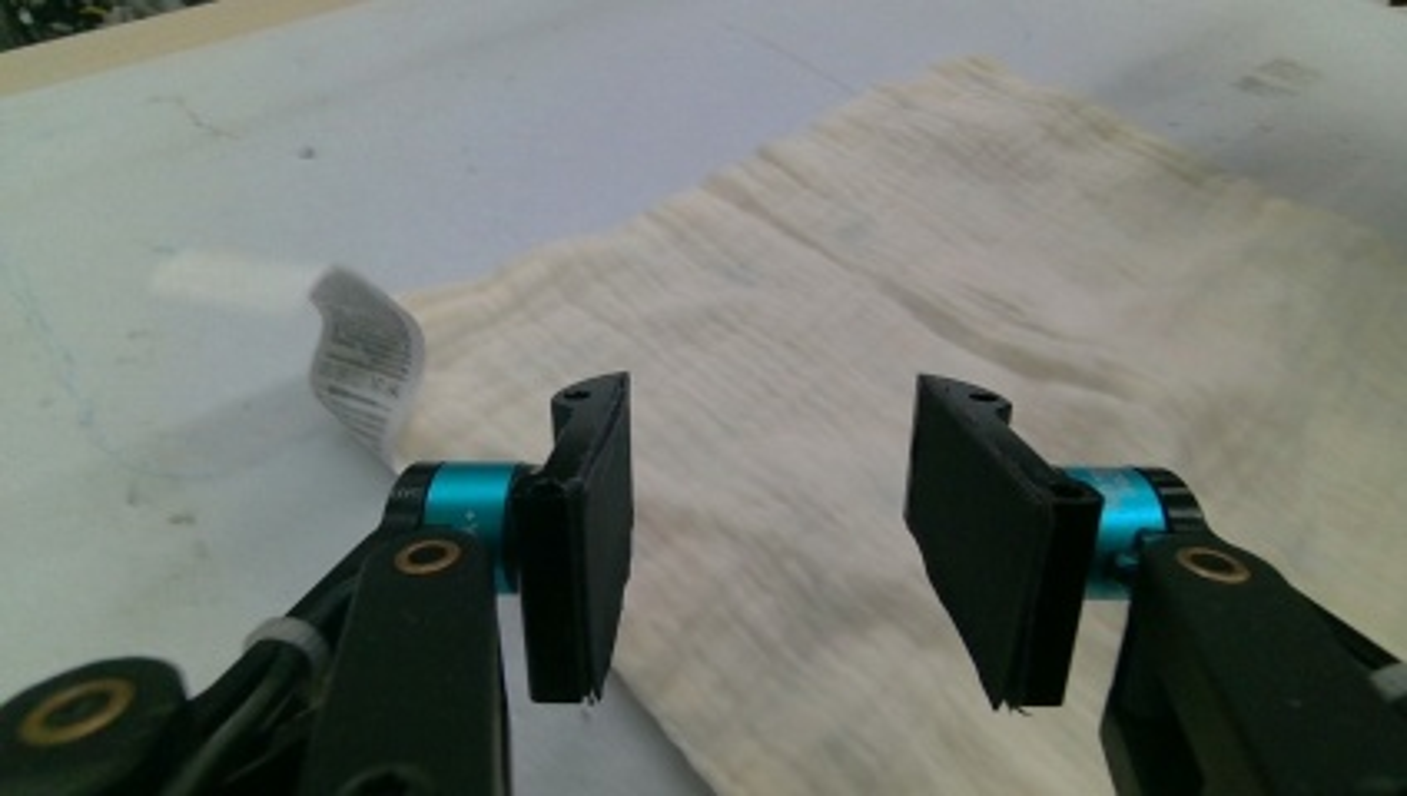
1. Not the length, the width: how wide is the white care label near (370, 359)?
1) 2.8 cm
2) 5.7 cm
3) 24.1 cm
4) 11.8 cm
1
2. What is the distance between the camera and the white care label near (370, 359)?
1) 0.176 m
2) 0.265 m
1
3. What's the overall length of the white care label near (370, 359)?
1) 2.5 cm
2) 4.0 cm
2
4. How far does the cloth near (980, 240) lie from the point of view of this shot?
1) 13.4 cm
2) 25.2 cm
2
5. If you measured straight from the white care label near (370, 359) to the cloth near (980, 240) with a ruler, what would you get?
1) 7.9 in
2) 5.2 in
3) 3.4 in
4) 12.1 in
1
